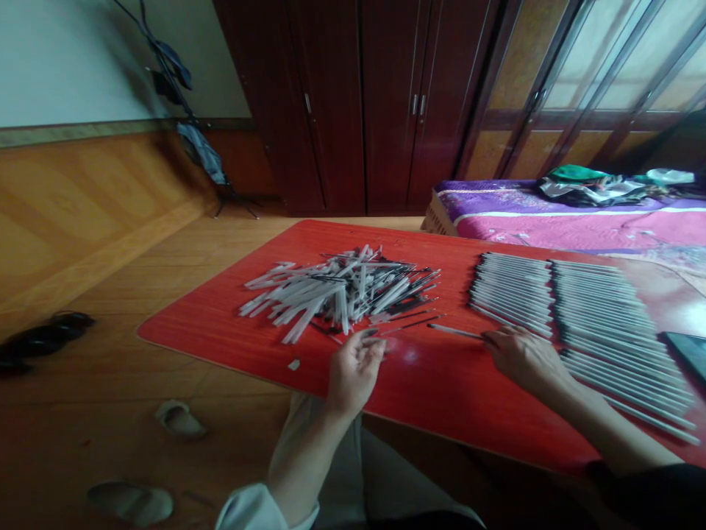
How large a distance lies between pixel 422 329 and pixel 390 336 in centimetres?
5.6

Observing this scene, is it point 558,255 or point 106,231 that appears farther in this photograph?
point 106,231

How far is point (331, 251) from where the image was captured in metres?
0.597

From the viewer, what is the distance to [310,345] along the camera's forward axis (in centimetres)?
37.7

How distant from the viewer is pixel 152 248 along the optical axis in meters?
1.966

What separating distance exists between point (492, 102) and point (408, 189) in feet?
2.856

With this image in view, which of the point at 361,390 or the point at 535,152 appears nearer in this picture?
the point at 361,390

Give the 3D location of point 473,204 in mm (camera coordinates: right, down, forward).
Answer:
(671, -442, 1187)

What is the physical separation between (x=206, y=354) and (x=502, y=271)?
586 millimetres

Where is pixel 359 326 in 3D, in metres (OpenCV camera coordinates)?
(0.014, 0.139, 0.398)

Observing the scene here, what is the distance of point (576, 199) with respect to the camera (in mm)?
1100

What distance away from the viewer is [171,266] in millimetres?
1708

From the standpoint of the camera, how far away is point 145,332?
0.449 metres

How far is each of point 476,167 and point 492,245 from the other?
5.178 feet

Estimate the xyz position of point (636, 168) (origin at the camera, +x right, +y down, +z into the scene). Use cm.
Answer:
(224.7, -101.7, 153.3)

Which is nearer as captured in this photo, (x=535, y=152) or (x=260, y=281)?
(x=260, y=281)

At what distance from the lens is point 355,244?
0.622 m

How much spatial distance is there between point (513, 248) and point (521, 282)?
17.7 centimetres

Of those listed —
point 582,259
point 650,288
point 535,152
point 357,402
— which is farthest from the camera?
point 535,152

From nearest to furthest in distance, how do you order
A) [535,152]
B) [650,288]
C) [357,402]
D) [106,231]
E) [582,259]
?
[357,402], [650,288], [582,259], [535,152], [106,231]

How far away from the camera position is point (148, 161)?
1.850 metres

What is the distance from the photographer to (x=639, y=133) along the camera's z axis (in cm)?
125.5

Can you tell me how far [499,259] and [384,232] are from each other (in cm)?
31.9
